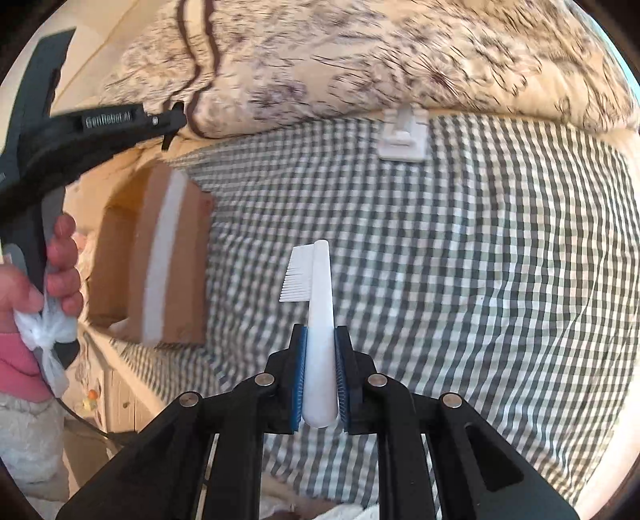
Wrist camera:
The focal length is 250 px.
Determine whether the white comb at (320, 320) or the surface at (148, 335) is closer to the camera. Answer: white comb at (320, 320)
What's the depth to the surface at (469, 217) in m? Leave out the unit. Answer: 0.21
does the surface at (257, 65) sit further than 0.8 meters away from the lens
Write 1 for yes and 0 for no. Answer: 0
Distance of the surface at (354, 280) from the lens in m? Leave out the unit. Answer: 0.26
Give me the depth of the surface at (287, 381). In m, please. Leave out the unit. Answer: 0.08
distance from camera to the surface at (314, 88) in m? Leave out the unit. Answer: 0.29
